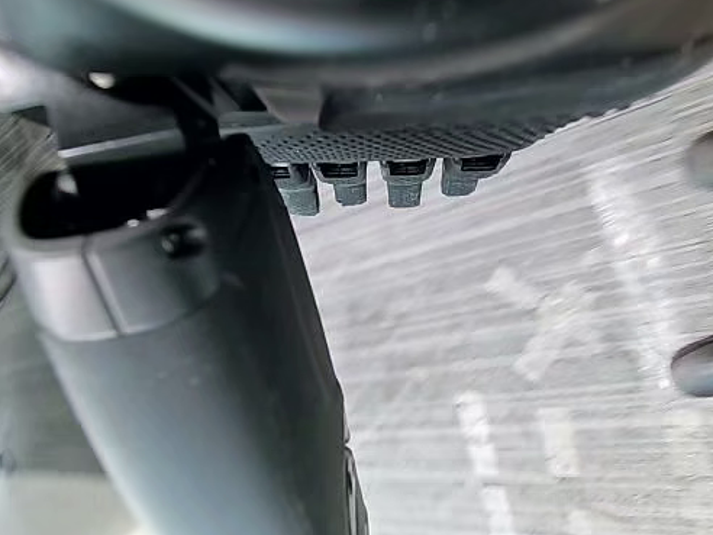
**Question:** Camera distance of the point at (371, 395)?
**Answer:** I'd estimate 79.0 centimetres.

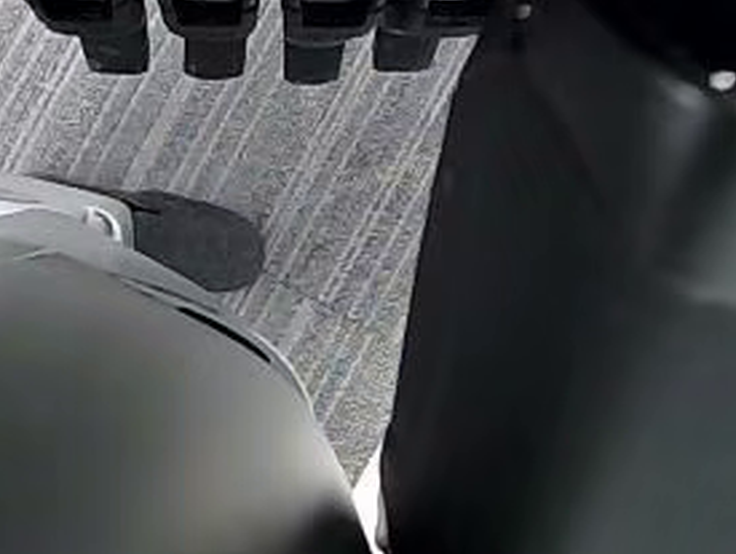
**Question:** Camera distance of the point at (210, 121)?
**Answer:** I'd estimate 59.8 centimetres.

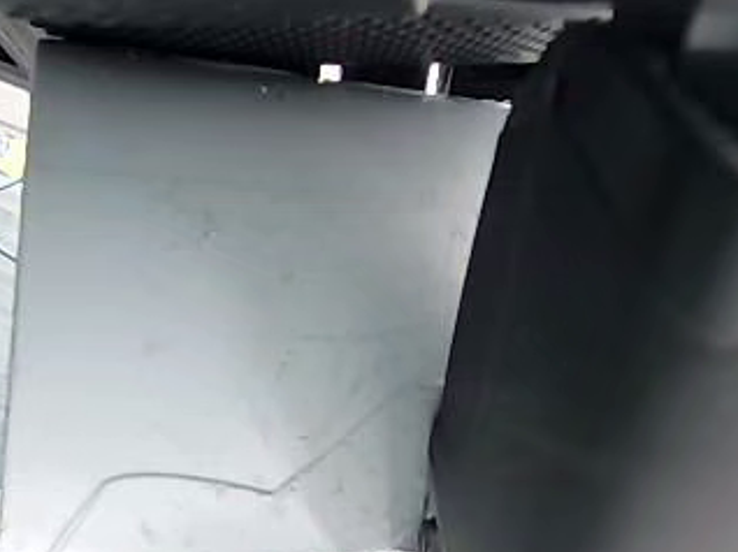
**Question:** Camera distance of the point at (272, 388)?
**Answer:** I'd estimate 8.6 centimetres.

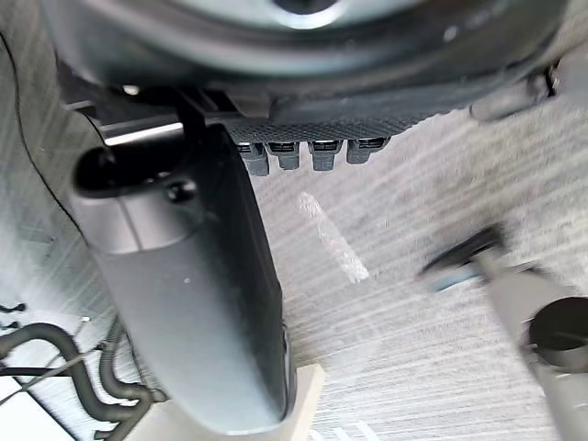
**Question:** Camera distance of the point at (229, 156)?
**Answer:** I'd estimate 6.6 centimetres.

